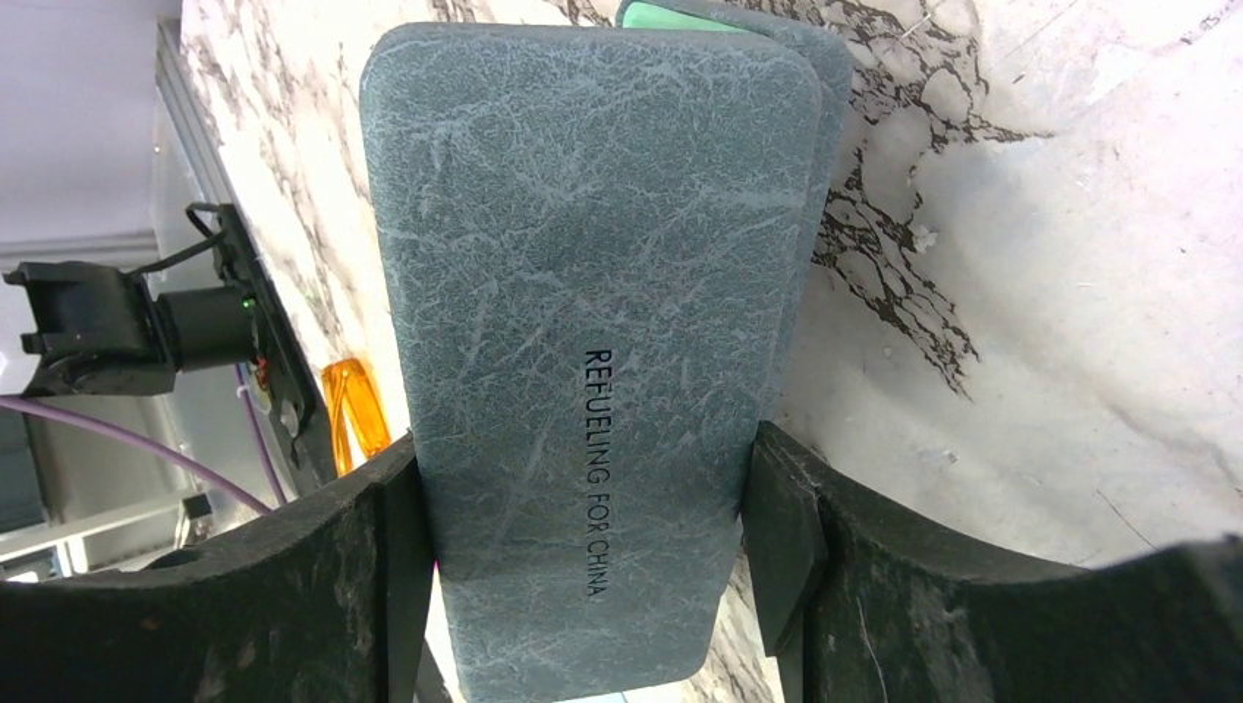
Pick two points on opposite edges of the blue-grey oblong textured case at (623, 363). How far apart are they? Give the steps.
True size ≈ 6.3 cm
Edge pixels: (402, 363), (771, 363)
Size in the image = 771 - 402 = 369 px
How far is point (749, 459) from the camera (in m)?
0.127
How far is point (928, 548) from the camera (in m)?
0.075
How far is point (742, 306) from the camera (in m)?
0.106
